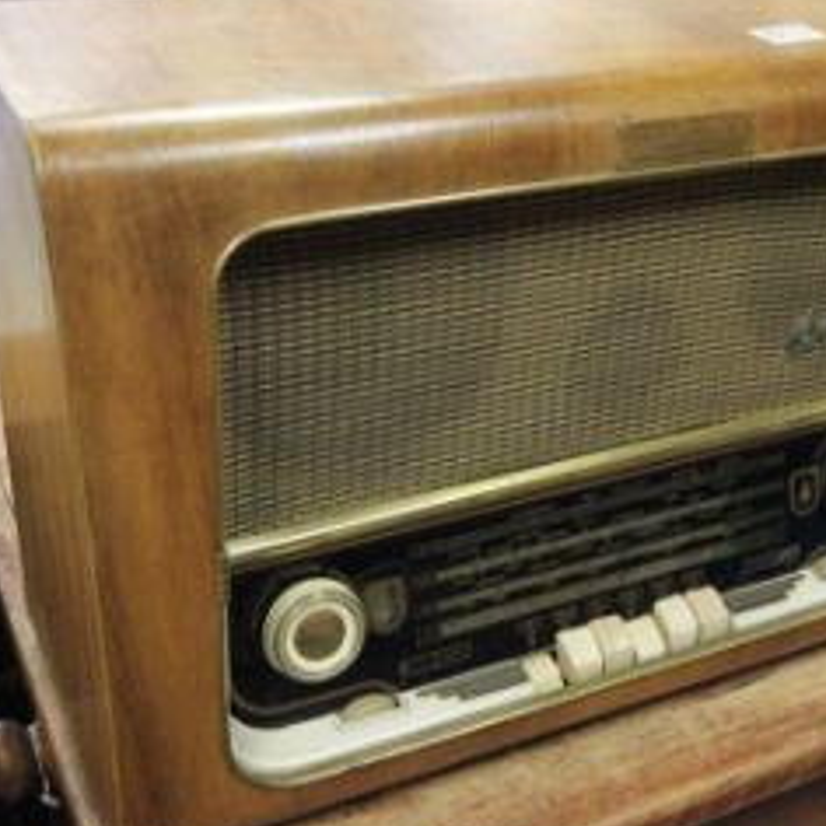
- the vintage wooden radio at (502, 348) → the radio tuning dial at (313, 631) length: 17.0 cm
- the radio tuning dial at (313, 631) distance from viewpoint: 104.0 cm
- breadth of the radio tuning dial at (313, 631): 5.6 cm
